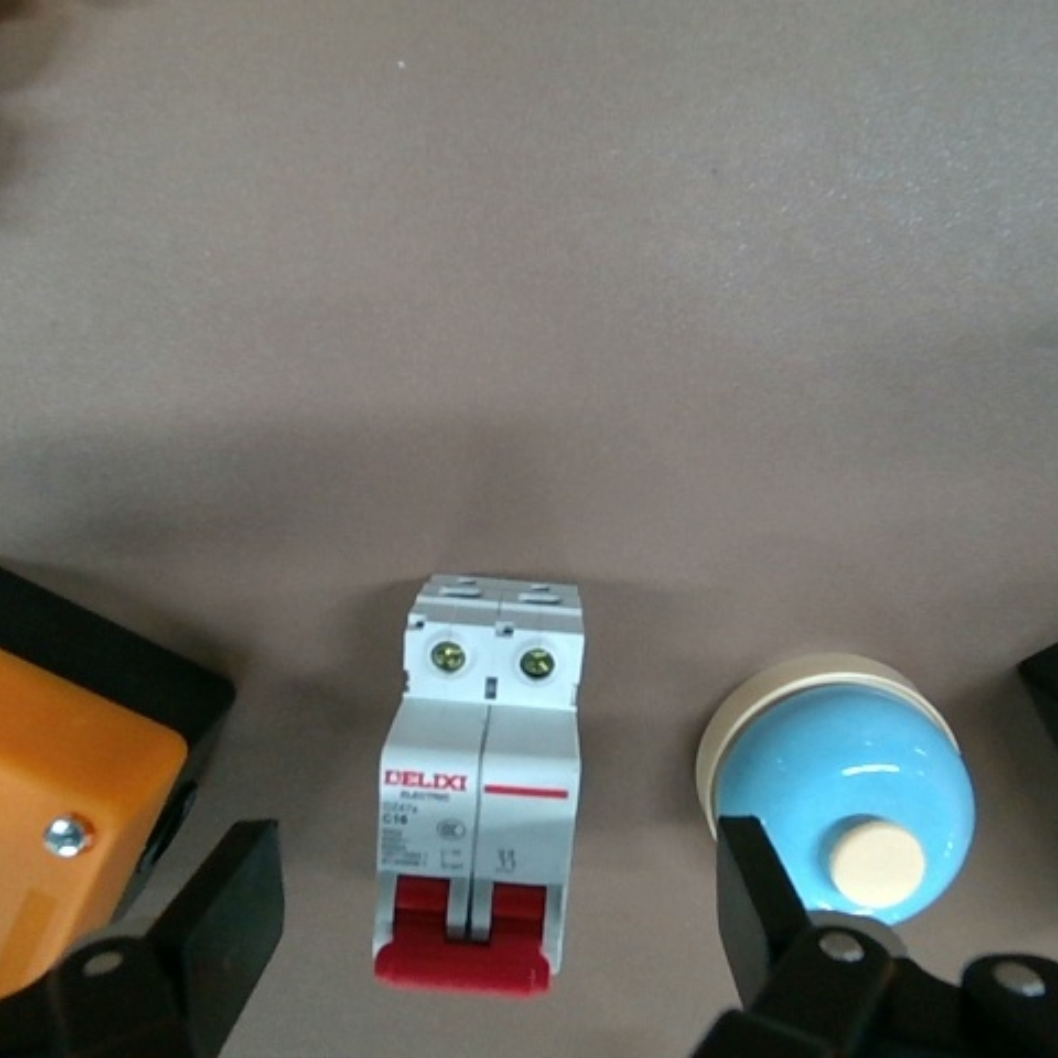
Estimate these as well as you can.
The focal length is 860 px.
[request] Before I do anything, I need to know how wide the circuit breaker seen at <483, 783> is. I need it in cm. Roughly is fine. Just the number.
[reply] 4
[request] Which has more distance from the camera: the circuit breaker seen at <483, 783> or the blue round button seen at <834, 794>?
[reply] blue round button
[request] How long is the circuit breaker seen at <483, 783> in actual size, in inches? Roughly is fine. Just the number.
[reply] 3
